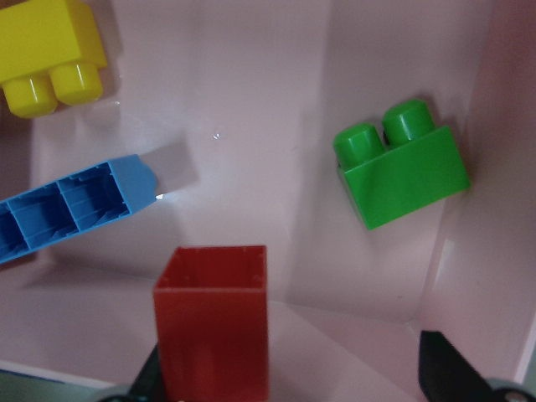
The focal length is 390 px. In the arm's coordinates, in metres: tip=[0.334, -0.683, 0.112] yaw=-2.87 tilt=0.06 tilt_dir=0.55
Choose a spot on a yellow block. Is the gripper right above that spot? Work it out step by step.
Yellow block: at (51, 46)
Going straight down, the gripper lands at: (297, 268)
Gap right in the image ~ -0.137 m
Gap up in the image ~ 0.142 m
Image right, in the arm's axes = (cos(yaw), sin(yaw)) = (cos(-2.87), sin(-2.87)) = (-0.963, -0.268)
Image up, in the arm's axes = (-sin(yaw), cos(yaw)) = (0.268, -0.963)
Move = gap right * image right + gap up * image up = -0.137 * (-0.963, -0.268) + 0.142 * (0.268, -0.963) = (0.170, -0.100) m
Goal = tip + move = (0.334, -0.683) + (0.170, -0.100) = (0.504, -0.783) m
Length of the move = sqrt(0.170**2 + (-0.100)**2) = 0.197 m
Lined up (within 0.02 m)? 0.197 >= 0.02, so no
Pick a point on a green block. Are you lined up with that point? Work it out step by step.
Green block: at (394, 180)
Going straight down, the gripper lands at: (297, 268)
Gap right in the image ~ 0.056 m
Gap up in the image ~ 0.062 m
Image right, in the arm's axes = (cos(yaw), sin(yaw)) = (cos(-2.87), sin(-2.87)) = (-0.963, -0.268)
Image up, in the arm's axes = (-sin(yaw), cos(yaw)) = (0.268, -0.963)
Move = gap right * image right + gap up * image up = 0.056 * (-0.963, -0.268) + 0.062 * (0.268, -0.963) = (-0.037, -0.075) m
Goal = tip + move = (0.334, -0.683) + (-0.037, -0.075) = (0.297, -0.758) m
Length of the move = sqrt((-0.037)**2 + (-0.075)**2) = 0.084 m
Lined up (within 0.02 m)? 0.084 >= 0.02, so no
